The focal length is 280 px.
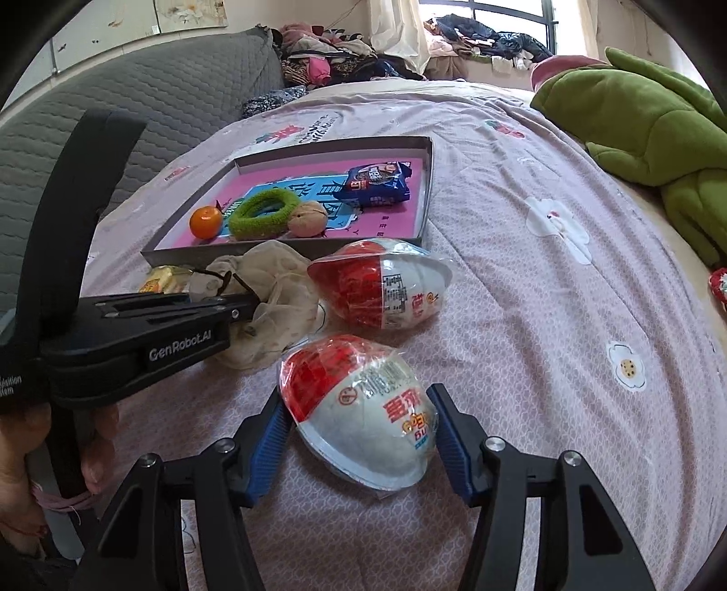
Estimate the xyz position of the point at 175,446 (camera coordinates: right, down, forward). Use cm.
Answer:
(-10.6, 7.3, 12.1)

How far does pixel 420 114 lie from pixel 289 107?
496 millimetres

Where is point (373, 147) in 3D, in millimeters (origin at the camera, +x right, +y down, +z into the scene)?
(16, -223, 315)

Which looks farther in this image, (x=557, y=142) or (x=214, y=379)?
(x=557, y=142)

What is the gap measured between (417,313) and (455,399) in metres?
0.047

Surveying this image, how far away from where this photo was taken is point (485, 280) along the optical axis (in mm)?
171

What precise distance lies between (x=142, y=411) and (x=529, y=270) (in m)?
0.282

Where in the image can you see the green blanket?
(636, 118)

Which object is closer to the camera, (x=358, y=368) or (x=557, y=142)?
(x=358, y=368)

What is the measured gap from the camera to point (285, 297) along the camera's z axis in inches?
6.07

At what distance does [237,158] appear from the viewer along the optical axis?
0.359 metres

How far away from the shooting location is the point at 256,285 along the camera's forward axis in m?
0.152

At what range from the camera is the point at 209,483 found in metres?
0.057

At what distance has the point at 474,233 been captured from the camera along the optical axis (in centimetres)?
20.4

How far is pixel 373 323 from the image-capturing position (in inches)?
5.58

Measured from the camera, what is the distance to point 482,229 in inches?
8.10

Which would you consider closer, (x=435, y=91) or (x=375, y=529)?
(x=375, y=529)

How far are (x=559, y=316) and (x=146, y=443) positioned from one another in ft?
0.874
